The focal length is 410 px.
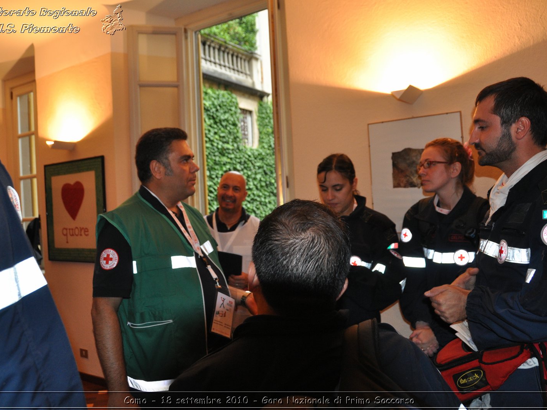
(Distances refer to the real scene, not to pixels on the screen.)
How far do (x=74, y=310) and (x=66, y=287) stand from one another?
29 centimetres

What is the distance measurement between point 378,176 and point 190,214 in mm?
1635

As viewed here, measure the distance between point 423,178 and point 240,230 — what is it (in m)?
1.71

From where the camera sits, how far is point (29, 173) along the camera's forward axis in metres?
5.49

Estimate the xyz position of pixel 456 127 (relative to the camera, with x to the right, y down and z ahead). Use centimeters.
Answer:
(129, -55, 292)

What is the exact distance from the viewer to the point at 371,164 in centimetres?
324

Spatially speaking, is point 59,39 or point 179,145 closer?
point 179,145

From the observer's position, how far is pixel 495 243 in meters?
1.57

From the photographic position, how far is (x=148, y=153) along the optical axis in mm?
2076

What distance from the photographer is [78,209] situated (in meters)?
4.58

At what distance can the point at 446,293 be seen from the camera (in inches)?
62.2

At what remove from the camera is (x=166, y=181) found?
204 cm

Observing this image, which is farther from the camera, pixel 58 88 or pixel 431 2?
pixel 58 88

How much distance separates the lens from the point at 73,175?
4.64 meters

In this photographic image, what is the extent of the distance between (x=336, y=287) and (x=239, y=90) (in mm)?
12675

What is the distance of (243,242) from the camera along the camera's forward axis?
3.50 meters

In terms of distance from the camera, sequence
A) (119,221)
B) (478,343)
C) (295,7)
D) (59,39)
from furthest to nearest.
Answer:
(59,39)
(295,7)
(119,221)
(478,343)

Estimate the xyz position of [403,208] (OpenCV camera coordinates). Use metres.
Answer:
(0.99, 0.03, 3.14)

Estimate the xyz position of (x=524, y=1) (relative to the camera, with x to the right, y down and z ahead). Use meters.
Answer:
(1.61, -1.30, 2.65)

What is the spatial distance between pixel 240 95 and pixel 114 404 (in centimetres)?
1234

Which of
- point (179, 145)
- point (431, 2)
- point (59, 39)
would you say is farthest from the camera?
point (59, 39)

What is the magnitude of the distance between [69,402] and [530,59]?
304cm

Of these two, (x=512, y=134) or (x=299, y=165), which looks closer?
(x=512, y=134)
